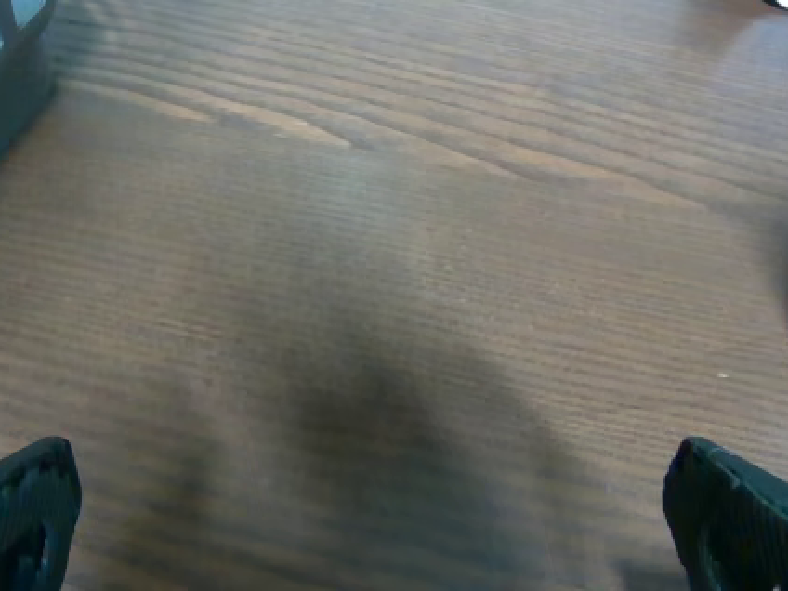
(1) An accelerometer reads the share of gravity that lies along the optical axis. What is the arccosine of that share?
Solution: around 35 degrees
